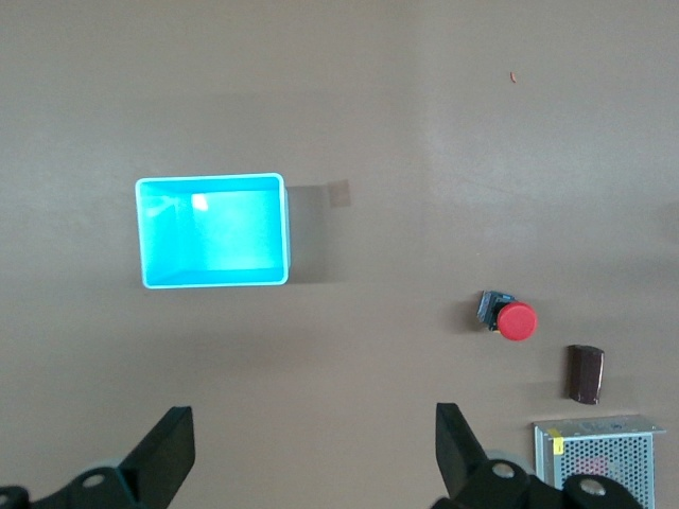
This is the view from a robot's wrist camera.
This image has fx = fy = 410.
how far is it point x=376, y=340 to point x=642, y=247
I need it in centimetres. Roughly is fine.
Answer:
32 centimetres
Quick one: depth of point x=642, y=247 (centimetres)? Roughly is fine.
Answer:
46 centimetres
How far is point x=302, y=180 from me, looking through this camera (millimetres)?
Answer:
461 millimetres
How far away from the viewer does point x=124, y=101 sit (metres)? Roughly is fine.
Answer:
0.46 metres
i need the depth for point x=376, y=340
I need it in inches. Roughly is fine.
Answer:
19 inches
